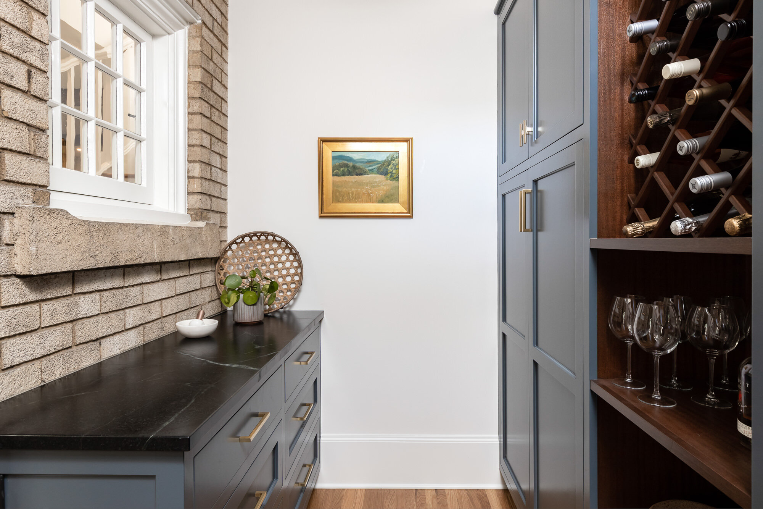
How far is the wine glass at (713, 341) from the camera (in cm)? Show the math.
Edges: (713, 304), (713, 408)
Physical size ≈ 23.1 cm
Size in pixels = 408 - 304 = 104 px
Focal length ≈ 430 px
Depth = focal length × physical size / size in pixels = 430 × 23.1 / 104 = 95.5 cm
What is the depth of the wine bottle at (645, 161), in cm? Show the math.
Edges: (634, 161), (657, 157)
Physical size ≈ 5.8 cm
Size in pixels = √((657 - 634)² + (161 - 157)²) = 23 px
Depth = focal length × physical size / size in pixels = 430 × 5.8 / 23 = 108.4 cm
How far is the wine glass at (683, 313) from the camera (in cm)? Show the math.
Edges: (677, 295), (676, 389)
Physical size ≈ 23.4 cm
Size in pixels = √((677 - 676)² + (389 - 295)²) = 94 px
Depth = focal length × physical size / size in pixels = 430 × 23.4 / 94 = 107.0 cm
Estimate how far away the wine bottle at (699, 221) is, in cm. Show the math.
Edges: (670, 228), (738, 213)
Physical size ≈ 14.0 cm
Size in pixels = √((738 - 670)² + (228 - 213)²) = 70 px
Depth = focal length × physical size / size in pixels = 430 × 14.0 / 70 = 86.0 cm
